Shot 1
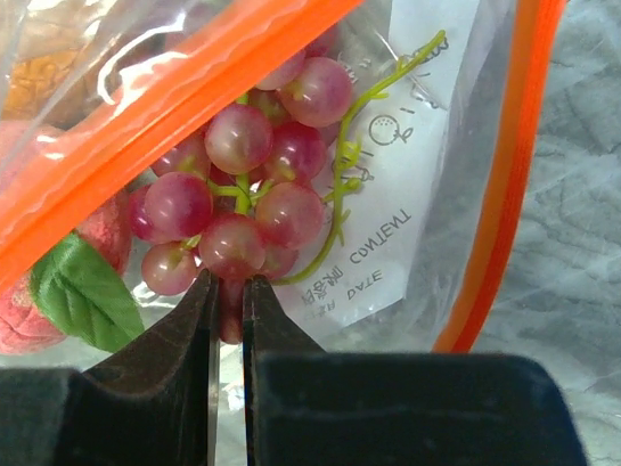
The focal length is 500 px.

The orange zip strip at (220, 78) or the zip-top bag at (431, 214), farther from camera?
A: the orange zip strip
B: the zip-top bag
B
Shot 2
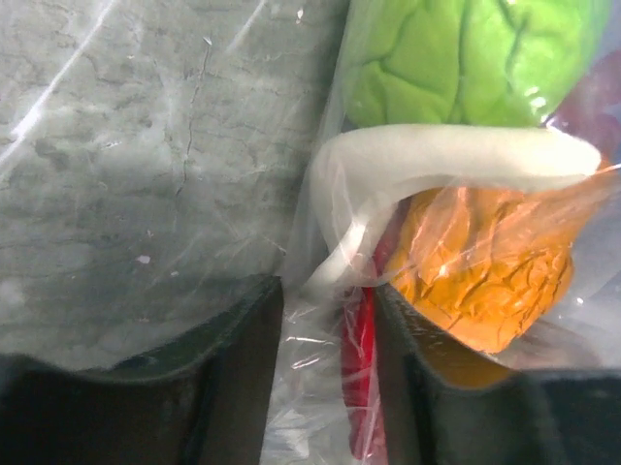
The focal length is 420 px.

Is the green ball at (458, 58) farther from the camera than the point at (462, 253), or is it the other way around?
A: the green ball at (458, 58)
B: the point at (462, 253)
B
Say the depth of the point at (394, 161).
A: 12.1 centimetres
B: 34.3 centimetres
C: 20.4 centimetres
A
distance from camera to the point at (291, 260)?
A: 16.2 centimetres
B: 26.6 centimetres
A
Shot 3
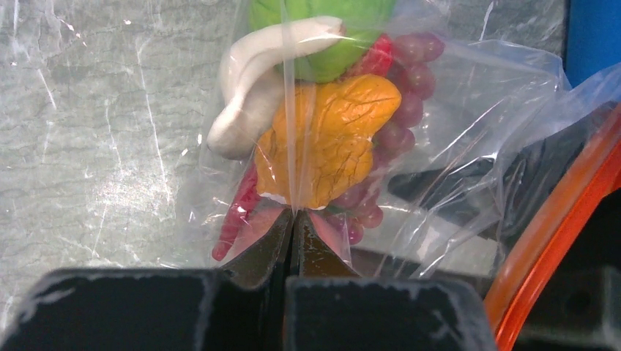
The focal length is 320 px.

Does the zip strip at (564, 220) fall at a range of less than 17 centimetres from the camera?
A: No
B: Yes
B
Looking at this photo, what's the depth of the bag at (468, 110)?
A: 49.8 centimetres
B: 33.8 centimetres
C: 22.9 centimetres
C
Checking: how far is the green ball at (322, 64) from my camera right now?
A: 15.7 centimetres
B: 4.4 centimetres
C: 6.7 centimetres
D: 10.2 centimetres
A
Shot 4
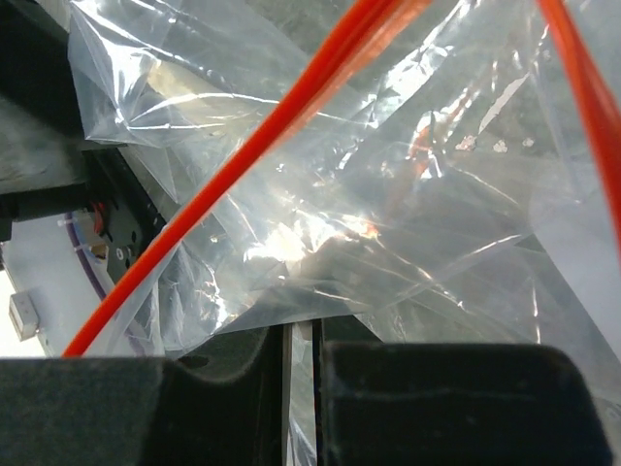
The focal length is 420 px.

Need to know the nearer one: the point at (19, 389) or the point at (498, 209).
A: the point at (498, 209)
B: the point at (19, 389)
B
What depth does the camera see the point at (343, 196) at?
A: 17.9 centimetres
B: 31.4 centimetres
A
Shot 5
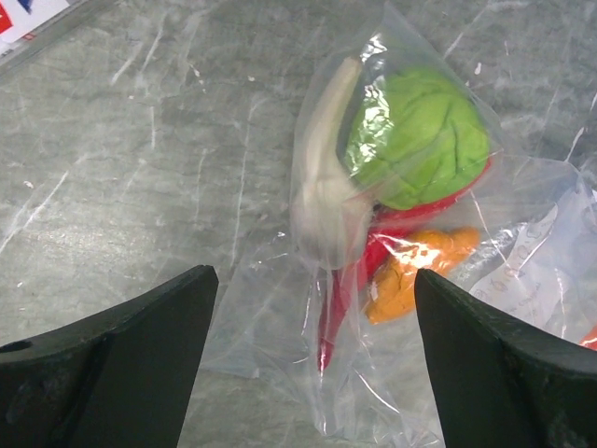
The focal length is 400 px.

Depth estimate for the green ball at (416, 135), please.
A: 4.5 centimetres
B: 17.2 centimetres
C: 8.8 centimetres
B
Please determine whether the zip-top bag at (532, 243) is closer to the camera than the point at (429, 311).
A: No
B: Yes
A
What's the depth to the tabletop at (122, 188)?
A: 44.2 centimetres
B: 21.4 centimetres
B
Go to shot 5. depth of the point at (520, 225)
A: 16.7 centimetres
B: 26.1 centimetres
B
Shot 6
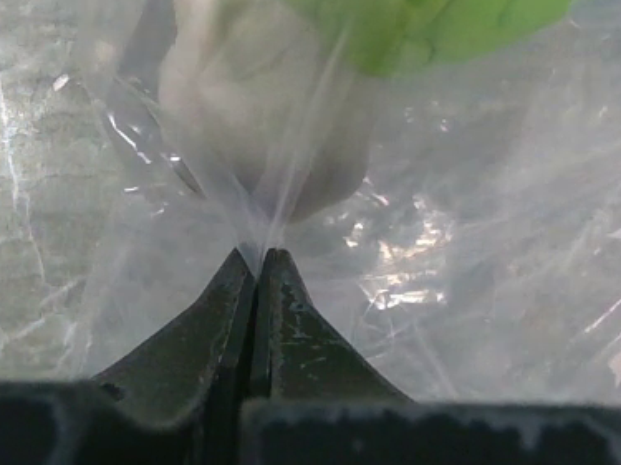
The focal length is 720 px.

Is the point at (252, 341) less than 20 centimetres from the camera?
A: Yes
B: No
A
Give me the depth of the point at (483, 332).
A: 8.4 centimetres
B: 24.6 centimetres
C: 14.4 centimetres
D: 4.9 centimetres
B
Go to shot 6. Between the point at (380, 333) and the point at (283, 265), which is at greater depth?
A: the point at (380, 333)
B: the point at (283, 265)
A
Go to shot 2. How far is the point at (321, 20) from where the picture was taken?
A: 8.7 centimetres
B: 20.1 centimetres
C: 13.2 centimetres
C
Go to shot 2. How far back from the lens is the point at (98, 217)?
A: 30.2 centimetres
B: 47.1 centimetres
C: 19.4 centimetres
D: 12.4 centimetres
D
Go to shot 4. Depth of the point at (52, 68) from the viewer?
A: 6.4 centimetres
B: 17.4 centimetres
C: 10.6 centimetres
B
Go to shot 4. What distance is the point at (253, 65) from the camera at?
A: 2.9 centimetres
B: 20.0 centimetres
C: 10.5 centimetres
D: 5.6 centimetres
B
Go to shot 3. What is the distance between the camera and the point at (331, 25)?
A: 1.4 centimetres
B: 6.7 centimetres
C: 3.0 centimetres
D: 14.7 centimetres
D
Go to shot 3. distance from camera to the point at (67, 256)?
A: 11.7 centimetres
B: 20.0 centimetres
B
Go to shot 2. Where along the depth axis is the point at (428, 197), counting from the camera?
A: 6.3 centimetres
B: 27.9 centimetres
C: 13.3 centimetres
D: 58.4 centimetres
C
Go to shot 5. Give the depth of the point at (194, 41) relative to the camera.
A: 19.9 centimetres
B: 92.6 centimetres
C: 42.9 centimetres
A
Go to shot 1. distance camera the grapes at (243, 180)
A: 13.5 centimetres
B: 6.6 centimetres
A
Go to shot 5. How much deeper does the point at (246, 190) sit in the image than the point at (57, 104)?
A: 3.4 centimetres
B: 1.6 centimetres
A
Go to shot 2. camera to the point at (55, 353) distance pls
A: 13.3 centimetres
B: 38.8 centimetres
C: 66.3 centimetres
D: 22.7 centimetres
A
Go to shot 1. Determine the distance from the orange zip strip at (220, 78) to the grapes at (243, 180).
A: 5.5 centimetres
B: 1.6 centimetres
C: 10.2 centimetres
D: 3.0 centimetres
D
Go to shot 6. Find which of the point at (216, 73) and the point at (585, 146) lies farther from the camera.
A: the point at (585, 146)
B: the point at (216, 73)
A
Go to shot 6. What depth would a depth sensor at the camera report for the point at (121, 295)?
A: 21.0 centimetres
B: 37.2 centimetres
A
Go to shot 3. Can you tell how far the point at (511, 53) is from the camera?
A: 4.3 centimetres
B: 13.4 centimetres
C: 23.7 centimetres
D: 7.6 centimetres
C
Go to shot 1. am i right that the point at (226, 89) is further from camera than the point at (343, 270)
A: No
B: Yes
A
